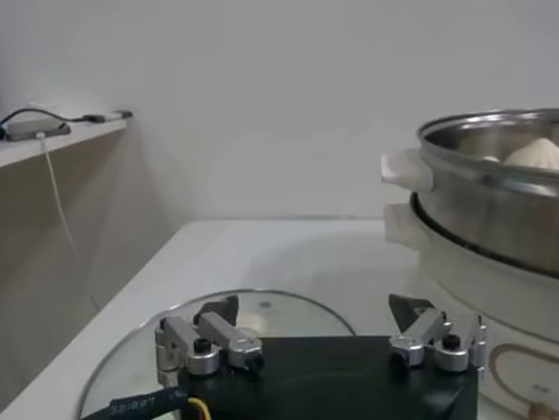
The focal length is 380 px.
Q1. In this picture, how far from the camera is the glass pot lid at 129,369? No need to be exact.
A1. approximately 400 mm

